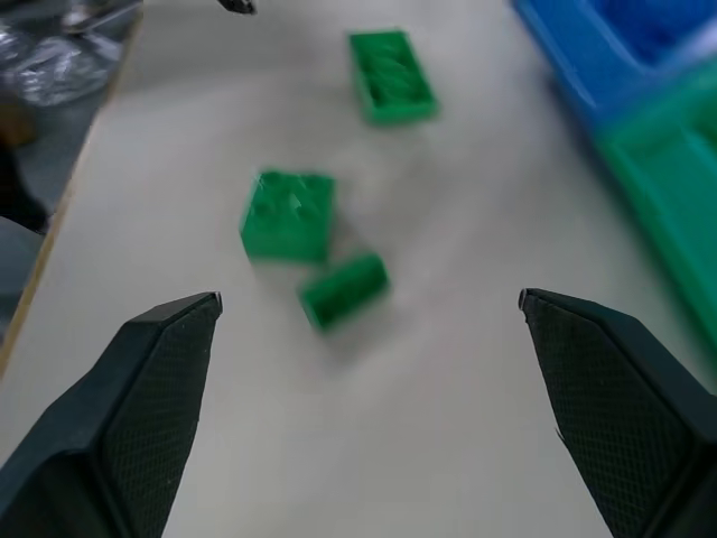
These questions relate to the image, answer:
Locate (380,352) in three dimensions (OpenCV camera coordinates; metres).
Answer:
(0.010, 0.031, 0.162)

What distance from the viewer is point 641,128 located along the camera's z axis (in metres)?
0.16

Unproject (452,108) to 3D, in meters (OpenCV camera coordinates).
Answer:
(0.053, -0.085, 0.236)

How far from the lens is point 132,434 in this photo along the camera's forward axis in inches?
2.40

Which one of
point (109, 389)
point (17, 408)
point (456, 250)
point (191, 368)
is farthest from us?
point (456, 250)

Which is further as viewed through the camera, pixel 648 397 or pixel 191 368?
pixel 191 368

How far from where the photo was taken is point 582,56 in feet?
0.66

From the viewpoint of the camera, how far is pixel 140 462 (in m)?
0.06

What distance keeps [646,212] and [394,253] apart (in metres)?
0.10

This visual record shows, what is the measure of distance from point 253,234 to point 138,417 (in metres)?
0.10

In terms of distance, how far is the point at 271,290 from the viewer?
17.0cm

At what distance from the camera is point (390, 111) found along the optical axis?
0.697 ft

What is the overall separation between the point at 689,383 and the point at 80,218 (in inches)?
8.16

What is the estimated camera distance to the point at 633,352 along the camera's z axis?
0.221 feet

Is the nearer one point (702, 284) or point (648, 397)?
point (648, 397)

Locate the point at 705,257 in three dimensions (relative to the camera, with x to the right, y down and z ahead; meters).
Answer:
(0.117, -0.003, 0.144)

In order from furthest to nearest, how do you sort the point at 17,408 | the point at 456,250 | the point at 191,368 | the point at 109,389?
the point at 456,250, the point at 17,408, the point at 191,368, the point at 109,389

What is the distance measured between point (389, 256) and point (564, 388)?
0.350ft

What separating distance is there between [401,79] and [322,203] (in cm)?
9.5

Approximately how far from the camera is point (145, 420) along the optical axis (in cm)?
6.4

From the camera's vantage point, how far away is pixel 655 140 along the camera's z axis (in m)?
0.17

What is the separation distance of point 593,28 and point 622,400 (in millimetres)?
196

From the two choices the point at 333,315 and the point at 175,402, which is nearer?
the point at 175,402
